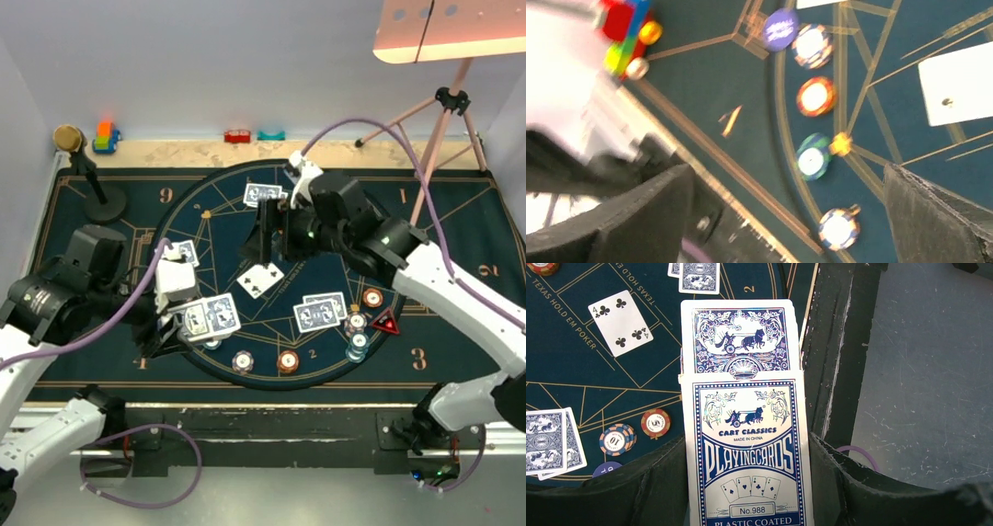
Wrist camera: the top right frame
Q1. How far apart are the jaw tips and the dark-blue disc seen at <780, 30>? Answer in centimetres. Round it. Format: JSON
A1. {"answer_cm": 32}

